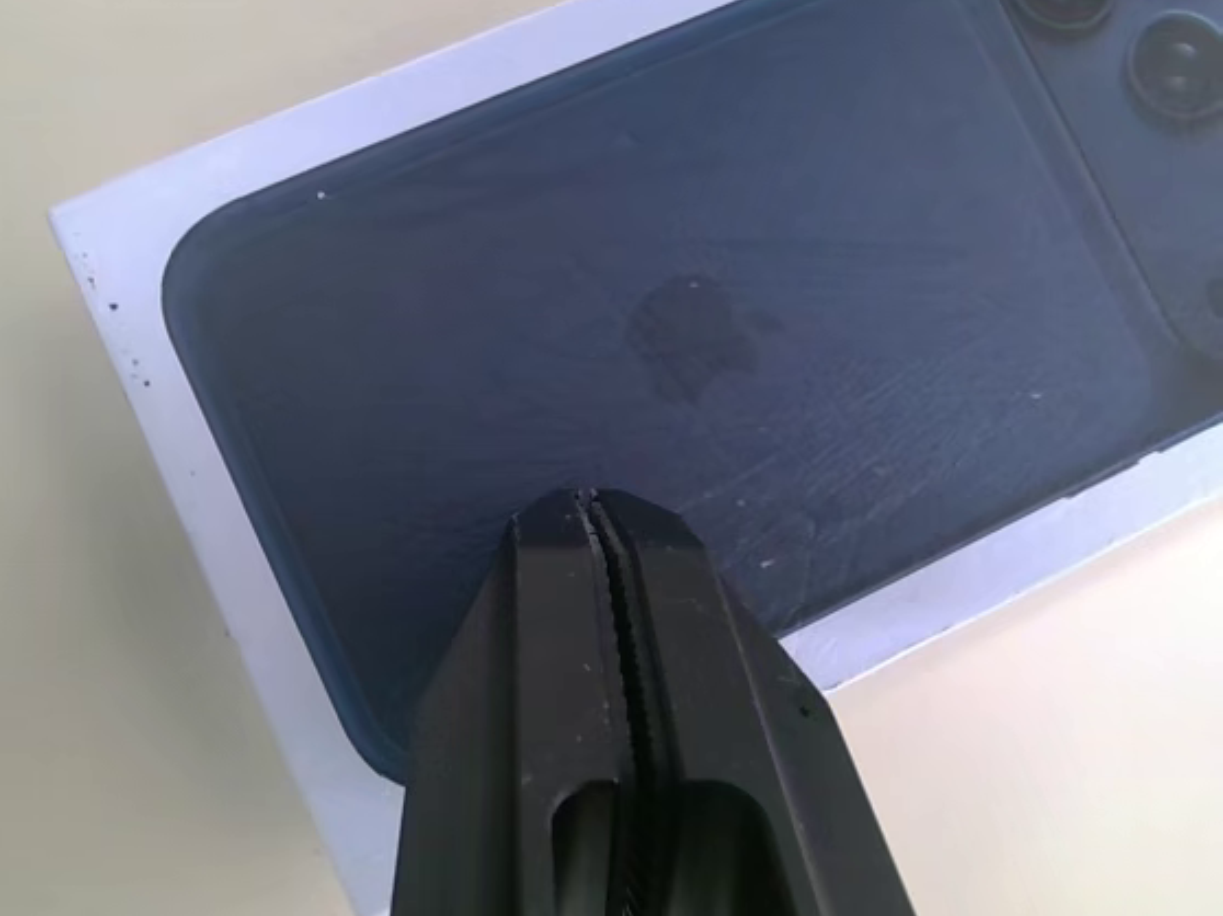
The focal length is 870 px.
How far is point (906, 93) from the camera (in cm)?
10.7
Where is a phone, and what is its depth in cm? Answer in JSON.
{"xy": [840, 270], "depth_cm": 10.5}
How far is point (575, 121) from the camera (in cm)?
10.3
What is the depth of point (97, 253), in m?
0.096
